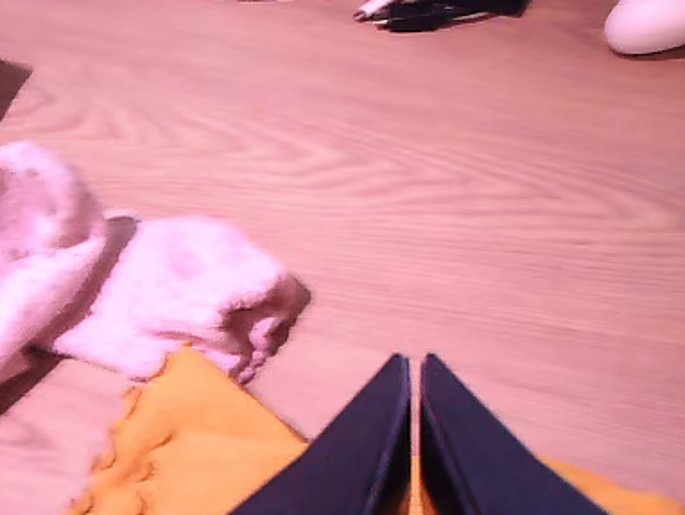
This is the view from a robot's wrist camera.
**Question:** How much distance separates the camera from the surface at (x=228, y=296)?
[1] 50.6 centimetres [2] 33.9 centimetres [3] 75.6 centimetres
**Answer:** [2] 33.9 centimetres

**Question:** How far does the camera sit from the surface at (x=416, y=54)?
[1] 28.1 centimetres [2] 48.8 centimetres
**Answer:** [2] 48.8 centimetres

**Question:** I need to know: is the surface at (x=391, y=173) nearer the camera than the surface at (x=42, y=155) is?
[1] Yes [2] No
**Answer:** [2] No

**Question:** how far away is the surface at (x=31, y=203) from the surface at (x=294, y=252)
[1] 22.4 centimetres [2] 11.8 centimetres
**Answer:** [2] 11.8 centimetres

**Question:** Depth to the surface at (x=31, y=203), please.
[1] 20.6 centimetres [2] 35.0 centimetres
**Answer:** [2] 35.0 centimetres

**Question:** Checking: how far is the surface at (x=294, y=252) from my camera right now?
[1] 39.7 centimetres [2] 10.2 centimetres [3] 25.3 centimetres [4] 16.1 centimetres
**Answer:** [1] 39.7 centimetres

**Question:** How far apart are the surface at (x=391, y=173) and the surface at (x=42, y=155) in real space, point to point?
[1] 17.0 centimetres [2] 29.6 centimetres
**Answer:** [1] 17.0 centimetres

